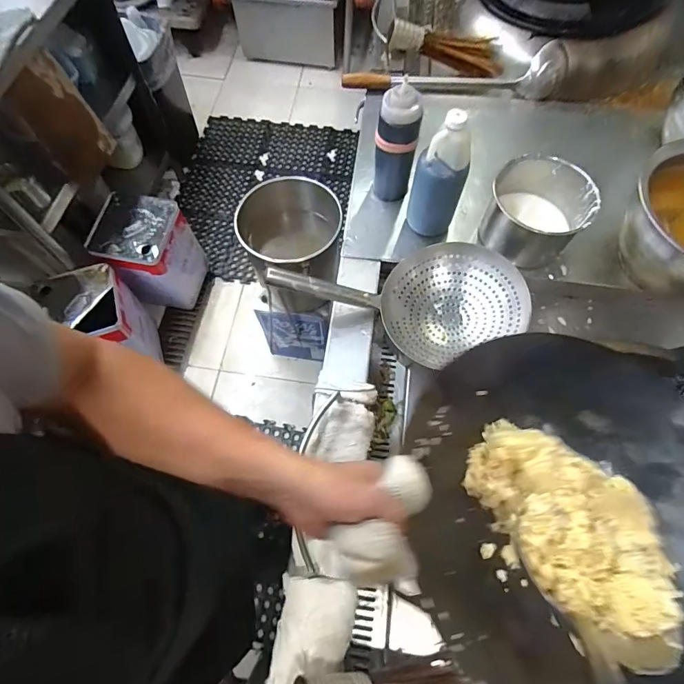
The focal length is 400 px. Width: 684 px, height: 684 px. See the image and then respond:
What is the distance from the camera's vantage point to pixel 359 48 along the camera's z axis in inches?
87.38

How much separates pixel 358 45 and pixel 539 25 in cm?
156.9

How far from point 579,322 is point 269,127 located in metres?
1.810

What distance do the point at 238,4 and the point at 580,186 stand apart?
7.406 ft

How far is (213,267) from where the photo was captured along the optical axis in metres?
1.669

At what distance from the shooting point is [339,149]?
1.935 m

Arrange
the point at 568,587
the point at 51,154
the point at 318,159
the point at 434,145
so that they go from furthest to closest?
the point at 318,159, the point at 51,154, the point at 434,145, the point at 568,587

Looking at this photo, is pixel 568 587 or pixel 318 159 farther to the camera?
pixel 318 159

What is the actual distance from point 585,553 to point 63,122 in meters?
1.570

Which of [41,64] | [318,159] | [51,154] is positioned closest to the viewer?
[41,64]

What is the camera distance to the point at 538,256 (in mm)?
733

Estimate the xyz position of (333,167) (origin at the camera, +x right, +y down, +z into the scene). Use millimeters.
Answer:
(-41, -832, 1903)

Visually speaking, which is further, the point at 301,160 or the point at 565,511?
the point at 301,160

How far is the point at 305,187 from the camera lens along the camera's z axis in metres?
1.063

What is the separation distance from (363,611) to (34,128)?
1527mm

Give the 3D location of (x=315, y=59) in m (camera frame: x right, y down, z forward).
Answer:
(-0.151, -1.606, 2.273)

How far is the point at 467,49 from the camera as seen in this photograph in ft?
3.282

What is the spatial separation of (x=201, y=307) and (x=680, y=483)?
1520mm

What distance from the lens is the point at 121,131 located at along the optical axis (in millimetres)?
1557

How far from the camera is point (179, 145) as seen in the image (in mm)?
1759

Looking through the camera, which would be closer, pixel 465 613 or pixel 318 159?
pixel 465 613

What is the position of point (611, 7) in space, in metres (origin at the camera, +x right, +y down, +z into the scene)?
(0.640, -0.792, 0.948)

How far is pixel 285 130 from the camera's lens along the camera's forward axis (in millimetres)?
1998
